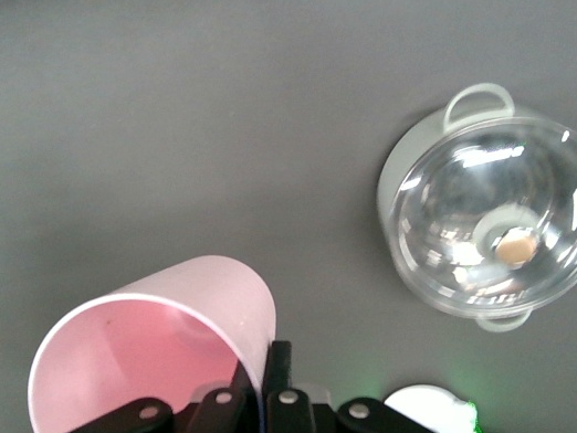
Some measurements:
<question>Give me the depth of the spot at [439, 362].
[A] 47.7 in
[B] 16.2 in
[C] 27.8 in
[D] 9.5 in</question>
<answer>[C]</answer>
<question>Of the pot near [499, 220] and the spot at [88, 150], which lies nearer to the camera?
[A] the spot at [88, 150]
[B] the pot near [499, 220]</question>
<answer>[B]</answer>
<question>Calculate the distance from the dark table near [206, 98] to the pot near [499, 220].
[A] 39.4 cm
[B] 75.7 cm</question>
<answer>[A]</answer>
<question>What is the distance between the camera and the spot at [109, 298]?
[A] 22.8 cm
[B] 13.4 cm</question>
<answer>[B]</answer>
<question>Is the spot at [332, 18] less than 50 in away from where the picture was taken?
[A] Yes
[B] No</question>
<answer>[A]</answer>
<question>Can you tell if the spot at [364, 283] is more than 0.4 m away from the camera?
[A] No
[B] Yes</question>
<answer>[B]</answer>
